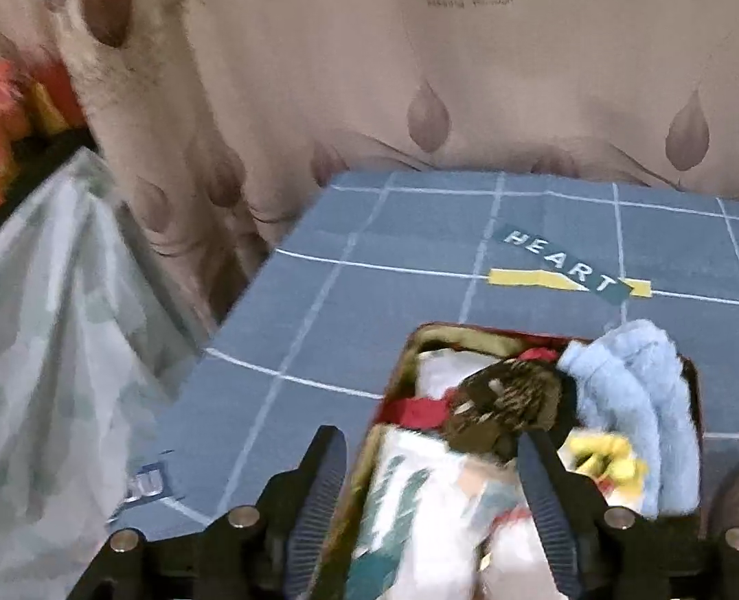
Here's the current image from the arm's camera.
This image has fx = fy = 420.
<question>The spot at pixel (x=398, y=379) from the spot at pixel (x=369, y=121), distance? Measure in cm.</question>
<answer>My estimate is 34.4 centimeters.</answer>
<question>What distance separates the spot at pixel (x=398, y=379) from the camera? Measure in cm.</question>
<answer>I'd say 24.4 centimeters.</answer>
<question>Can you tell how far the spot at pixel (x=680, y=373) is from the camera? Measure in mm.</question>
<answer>I'd estimate 171 millimeters.</answer>
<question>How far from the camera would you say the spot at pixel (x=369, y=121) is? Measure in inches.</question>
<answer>The spot at pixel (x=369, y=121) sits about 18.5 inches away.</answer>
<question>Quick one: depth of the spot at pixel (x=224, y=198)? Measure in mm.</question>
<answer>647 millimeters from the camera.</answer>
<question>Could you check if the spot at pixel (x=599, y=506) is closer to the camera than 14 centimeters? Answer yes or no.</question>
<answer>yes</answer>
